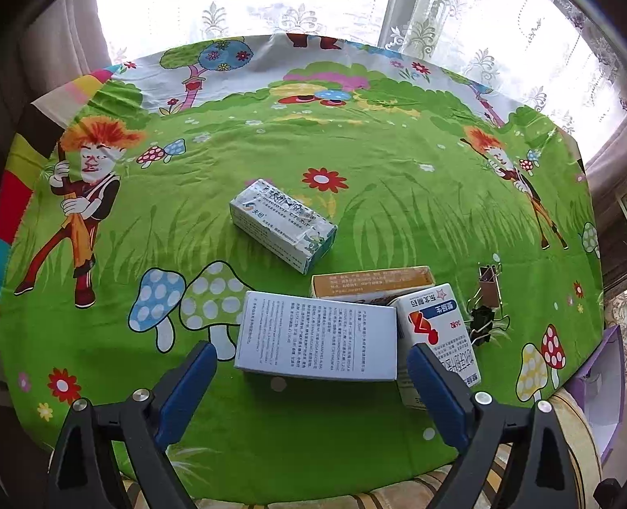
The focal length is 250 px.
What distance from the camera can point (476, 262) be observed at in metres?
0.198

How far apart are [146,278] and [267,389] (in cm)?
12.1

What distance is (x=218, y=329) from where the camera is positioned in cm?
14.8

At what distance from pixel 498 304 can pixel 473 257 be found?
0.186 feet

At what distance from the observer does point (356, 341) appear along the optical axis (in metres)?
0.121

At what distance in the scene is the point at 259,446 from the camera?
0.380ft

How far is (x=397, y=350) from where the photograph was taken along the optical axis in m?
0.131

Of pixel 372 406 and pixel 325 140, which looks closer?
pixel 372 406

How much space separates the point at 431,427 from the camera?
12.9cm

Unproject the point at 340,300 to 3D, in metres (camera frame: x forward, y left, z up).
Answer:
(0.137, -0.015, -0.026)

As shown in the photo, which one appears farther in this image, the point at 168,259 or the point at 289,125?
the point at 289,125

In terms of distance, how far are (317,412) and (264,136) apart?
0.261 metres

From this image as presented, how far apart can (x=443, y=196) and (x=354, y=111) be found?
0.170 metres

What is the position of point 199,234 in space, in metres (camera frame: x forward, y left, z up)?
(0.183, 0.089, 0.017)

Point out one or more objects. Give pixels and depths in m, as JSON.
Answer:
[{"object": "blue-and-white box", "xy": [283, 224], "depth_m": 0.164}, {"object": "yellow box", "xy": [372, 281], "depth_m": 0.145}, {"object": "pink binder clip", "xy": [489, 291], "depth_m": 0.161}, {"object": "black binder clip", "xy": [482, 321], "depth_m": 0.148}, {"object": "tabletop", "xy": [356, 203], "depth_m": 0.213}]

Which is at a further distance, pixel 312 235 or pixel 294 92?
pixel 294 92

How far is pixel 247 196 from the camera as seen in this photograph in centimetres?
17.3

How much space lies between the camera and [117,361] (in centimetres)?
12.5
